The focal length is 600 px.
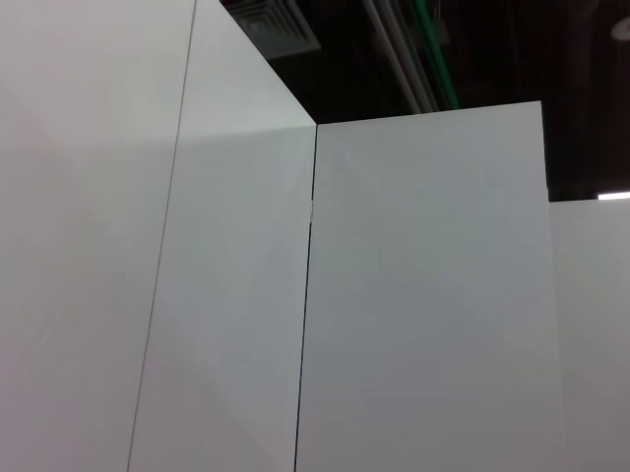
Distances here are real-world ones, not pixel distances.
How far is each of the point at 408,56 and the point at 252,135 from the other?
11.143ft

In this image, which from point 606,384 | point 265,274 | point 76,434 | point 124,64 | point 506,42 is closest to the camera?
point 76,434

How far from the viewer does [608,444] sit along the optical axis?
4.206 ft

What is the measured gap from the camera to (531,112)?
1.016 metres

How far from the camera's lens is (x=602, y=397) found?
1319mm

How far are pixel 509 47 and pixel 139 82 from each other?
4.204 meters

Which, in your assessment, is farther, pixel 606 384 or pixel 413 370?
pixel 606 384

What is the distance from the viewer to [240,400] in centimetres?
77.7

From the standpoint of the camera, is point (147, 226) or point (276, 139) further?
point (276, 139)

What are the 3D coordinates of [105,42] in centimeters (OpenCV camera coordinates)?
(-19.4, -18.8, 57.9)

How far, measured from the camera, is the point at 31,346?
18.95 inches

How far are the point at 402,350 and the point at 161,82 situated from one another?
539 mm

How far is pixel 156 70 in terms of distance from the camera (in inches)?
25.56

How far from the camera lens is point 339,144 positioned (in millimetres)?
1081

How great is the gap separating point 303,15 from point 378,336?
3253mm

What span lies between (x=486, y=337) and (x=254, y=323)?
35.8 cm

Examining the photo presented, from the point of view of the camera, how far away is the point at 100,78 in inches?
22.44

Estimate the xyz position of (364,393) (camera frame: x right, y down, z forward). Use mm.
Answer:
(87, 240, 928)

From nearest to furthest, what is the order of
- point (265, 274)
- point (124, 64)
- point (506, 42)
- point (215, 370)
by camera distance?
point (124, 64) → point (215, 370) → point (265, 274) → point (506, 42)

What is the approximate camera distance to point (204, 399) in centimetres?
70.0

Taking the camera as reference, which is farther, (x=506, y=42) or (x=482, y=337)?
(x=506, y=42)

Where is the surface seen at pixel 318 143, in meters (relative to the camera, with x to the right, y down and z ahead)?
(0.018, -0.175, 1.089)

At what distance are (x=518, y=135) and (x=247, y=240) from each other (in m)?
0.504
